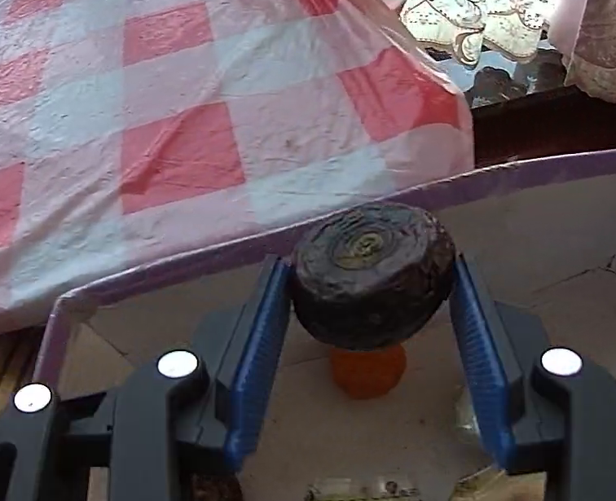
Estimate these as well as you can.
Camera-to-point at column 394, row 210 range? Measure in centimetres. about 12.0 cm
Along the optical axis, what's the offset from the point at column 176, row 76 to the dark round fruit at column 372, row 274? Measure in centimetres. about -14.2 cm
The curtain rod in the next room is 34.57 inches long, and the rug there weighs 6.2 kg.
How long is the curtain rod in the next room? 34.57 inches
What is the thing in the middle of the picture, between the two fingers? A dark, round vegetable, probably a beet
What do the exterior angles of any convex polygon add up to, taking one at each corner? They add up to 360 degrees.
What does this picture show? A gripper with blue-faced fingers holds a dark, round object that looks like a beet over an open box, next to a red and white checked cloth.
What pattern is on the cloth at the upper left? Red and white checks
